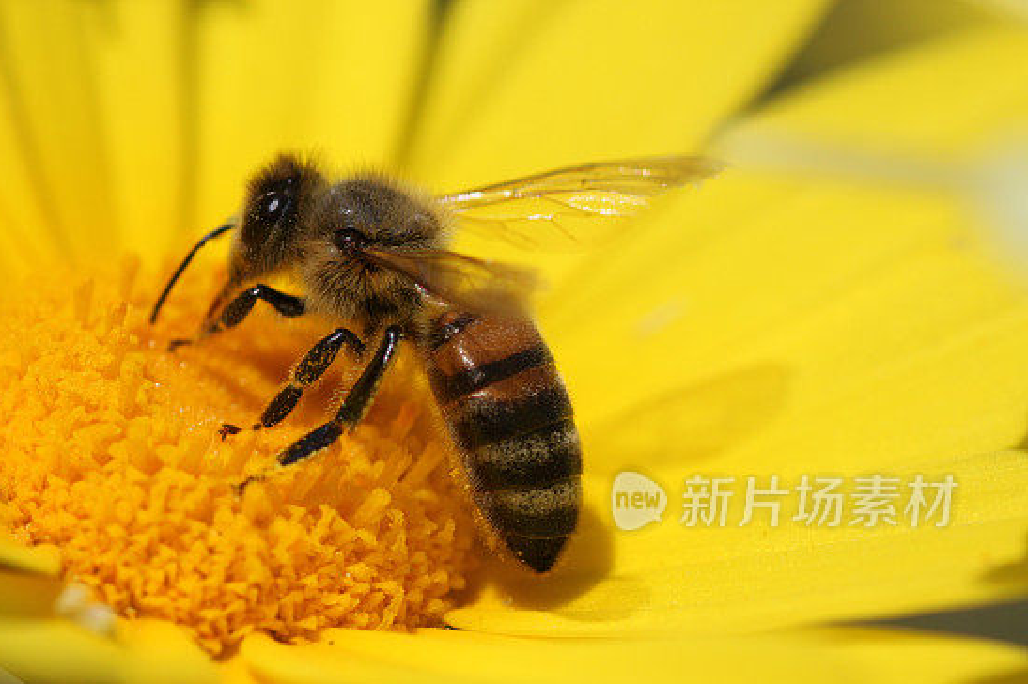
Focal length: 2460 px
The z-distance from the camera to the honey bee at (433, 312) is 72 millimeters.
